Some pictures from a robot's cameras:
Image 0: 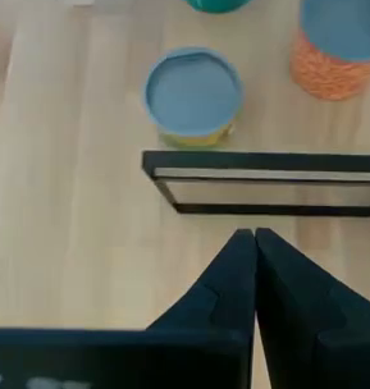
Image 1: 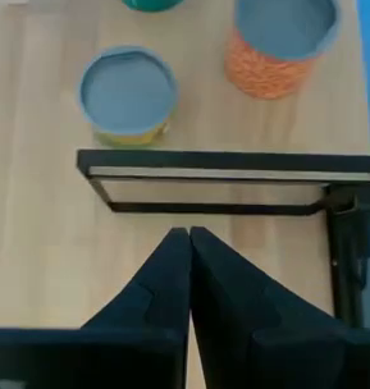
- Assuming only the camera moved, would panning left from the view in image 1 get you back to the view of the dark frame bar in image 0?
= yes
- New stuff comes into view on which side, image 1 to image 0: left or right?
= left
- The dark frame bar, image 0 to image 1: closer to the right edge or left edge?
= left edge
